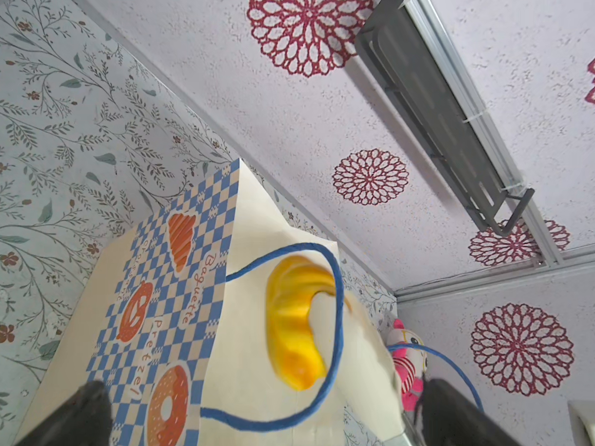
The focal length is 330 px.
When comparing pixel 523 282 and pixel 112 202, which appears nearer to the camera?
pixel 112 202

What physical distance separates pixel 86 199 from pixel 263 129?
1.258 feet

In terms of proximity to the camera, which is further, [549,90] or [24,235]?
[549,90]

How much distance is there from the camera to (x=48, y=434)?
0.06 meters

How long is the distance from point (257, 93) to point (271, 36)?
10.9 centimetres

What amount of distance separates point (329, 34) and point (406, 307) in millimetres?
822

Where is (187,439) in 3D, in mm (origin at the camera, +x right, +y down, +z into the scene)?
(-59, 107, 175)

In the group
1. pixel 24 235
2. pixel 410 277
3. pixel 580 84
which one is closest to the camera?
pixel 24 235

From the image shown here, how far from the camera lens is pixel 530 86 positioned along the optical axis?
580 mm

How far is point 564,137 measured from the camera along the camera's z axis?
0.64 metres

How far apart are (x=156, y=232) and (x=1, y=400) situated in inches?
8.61

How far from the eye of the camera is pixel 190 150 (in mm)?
602

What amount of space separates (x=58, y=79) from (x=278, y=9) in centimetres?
35.1

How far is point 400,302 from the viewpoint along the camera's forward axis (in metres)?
1.11

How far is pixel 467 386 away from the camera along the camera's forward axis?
0.88m

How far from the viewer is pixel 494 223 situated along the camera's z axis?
2.239 feet

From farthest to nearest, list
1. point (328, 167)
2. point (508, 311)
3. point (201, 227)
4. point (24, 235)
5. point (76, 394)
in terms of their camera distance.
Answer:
1. point (508, 311)
2. point (328, 167)
3. point (24, 235)
4. point (201, 227)
5. point (76, 394)

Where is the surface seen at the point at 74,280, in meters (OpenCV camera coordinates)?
(-0.278, 0.067, 0.392)

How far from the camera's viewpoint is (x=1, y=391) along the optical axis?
1.030 feet

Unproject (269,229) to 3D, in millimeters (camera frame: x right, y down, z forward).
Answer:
(-26, 4, 278)

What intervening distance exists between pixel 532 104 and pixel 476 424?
0.69 meters

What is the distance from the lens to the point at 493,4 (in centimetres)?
49.8

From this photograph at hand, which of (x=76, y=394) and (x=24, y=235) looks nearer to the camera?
(x=76, y=394)
